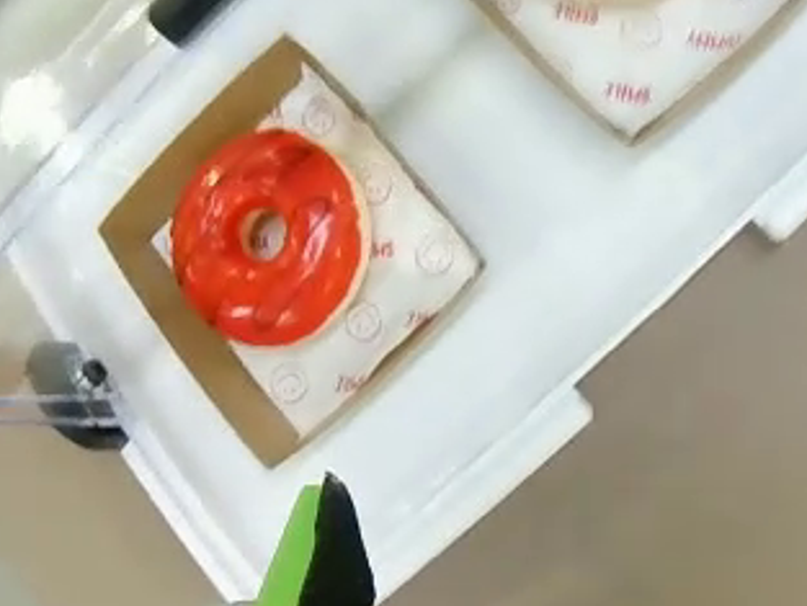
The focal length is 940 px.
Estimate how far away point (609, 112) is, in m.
0.387
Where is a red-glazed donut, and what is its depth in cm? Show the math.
Position in the image: (269, 300)
Opposite edges: (197, 311), (341, 167)
Span in pixels = sqrt((341 - 197)**2 + (311 - 167)**2) = 204 px
Actual span ~ 8.8 cm
Distance from the camera = focal length * actual span / span in pixels = 940 * 8.8 / 204 = 40.5 cm
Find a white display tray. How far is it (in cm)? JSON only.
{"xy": [591, 225], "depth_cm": 38.8}
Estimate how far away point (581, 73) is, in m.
0.391
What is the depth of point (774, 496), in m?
0.367
